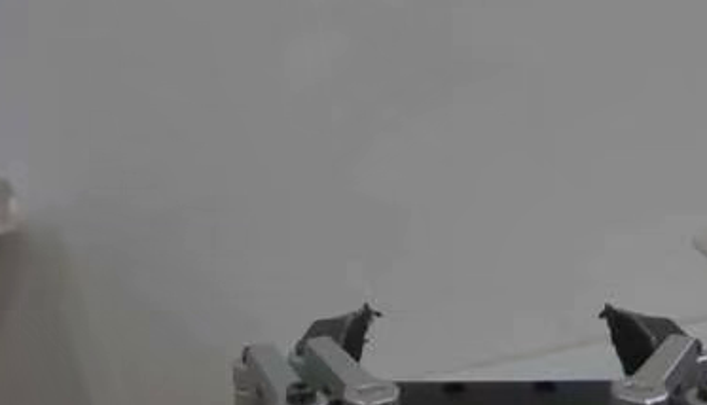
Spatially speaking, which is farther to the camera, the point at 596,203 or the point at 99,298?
the point at 99,298

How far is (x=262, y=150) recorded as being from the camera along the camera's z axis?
0.676 meters

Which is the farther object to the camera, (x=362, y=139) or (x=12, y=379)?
(x=12, y=379)

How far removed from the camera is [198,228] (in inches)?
27.57

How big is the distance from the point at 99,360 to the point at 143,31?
0.362 m

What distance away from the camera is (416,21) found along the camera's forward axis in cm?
63.6

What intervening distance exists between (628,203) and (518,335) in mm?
195

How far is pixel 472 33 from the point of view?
63.3cm

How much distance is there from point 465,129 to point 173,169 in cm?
30.9

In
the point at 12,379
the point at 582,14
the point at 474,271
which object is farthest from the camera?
the point at 12,379

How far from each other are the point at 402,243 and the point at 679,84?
1.141 feet

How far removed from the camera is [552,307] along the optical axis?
0.687 meters

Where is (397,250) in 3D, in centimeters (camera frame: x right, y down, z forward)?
(5.0, 5.3, 68.8)

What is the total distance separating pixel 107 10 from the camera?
0.660m

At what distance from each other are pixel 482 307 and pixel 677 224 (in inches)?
9.45

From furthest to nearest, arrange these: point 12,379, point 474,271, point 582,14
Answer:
point 12,379 → point 474,271 → point 582,14

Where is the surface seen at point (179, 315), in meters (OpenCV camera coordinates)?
(-0.186, 0.122, 0.724)

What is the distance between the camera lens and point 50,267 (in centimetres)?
72.3

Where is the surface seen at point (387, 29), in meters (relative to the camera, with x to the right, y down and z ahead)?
(0.036, -0.179, 0.640)

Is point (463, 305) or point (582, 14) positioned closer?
point (582, 14)

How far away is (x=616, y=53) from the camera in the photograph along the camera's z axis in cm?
62.3

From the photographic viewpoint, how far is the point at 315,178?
26.71 inches

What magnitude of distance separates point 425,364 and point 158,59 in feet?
1.427
